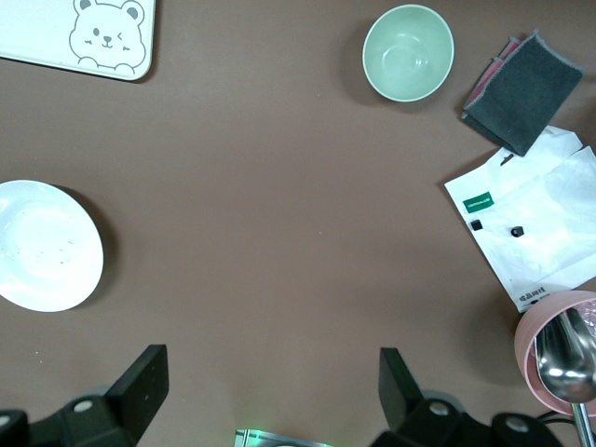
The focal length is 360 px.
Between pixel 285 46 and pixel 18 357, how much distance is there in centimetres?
72.7

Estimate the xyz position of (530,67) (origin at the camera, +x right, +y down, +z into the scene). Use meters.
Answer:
(0.323, -0.222, 0.502)

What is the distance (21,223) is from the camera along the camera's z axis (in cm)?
59.2

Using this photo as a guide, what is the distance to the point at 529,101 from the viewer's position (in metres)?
0.511

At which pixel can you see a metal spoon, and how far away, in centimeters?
[564,358], 55.1 centimeters

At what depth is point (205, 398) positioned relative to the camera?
2.184 ft

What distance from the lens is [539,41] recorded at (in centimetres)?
49.6

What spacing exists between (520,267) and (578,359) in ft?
0.518

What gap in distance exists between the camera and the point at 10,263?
1.975 feet

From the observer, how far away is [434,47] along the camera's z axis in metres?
0.492

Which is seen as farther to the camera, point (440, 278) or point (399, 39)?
point (440, 278)

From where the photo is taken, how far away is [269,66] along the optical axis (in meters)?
0.530

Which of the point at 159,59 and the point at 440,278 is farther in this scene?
the point at 440,278

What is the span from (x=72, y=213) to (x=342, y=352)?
19.86 inches

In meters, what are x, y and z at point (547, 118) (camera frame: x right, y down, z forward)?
(0.356, -0.154, 0.516)

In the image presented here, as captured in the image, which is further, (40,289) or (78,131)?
(40,289)

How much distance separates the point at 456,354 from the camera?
2.046ft

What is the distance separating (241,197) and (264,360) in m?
0.295
